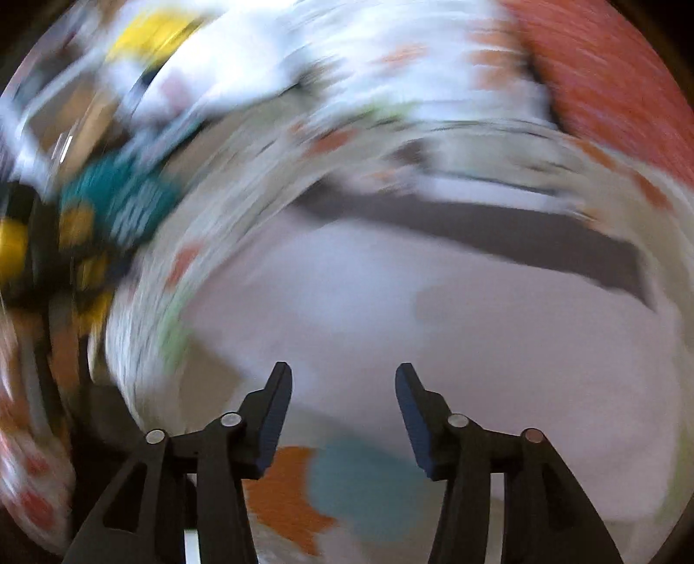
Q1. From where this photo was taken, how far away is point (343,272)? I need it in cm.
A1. About 27.3cm.

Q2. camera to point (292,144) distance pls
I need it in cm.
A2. Roughly 48.1cm.

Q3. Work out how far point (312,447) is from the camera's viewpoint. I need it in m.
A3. 0.185m, roughly.

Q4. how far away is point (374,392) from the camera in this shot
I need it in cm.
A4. It's 19.5cm away.

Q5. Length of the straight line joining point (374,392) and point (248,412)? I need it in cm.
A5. Looks like 12.9cm.

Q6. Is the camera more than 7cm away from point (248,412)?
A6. Yes.

